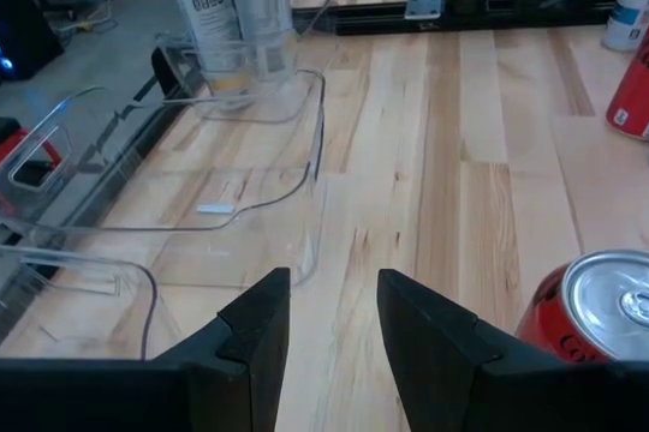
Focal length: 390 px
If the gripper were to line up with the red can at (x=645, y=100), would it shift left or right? Right.
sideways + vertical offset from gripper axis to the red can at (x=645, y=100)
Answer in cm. 29 cm to the right; 4 cm up.
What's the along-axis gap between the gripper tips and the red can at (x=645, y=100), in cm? 26 cm.
